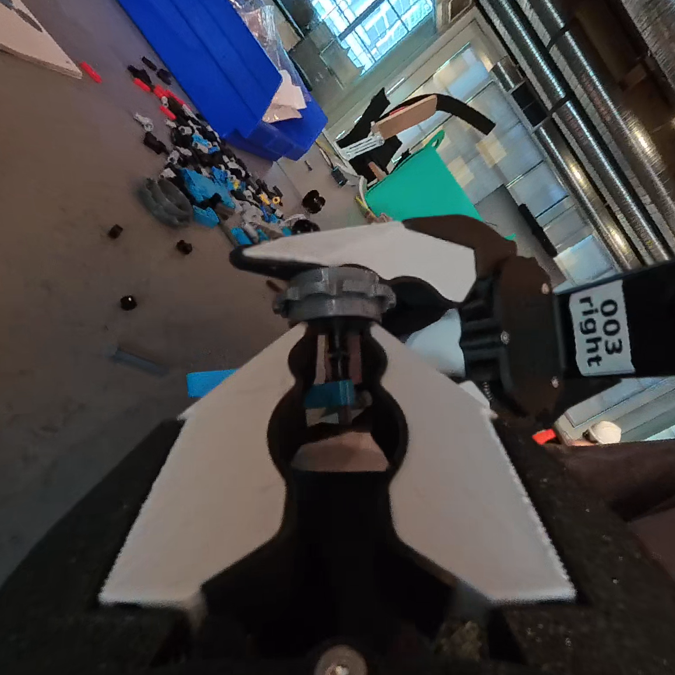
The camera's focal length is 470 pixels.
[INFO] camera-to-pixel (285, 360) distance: 11.2 centimeters
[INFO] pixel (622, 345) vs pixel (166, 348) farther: pixel (166, 348)
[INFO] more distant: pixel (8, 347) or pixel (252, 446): pixel (8, 347)
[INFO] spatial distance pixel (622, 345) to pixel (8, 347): 24.2 centimeters
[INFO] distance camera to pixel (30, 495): 15.0 centimeters
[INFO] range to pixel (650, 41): 325.6 centimeters
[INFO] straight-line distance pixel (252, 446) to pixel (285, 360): 3.0 centimeters
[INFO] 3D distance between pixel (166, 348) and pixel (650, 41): 419.4 centimeters
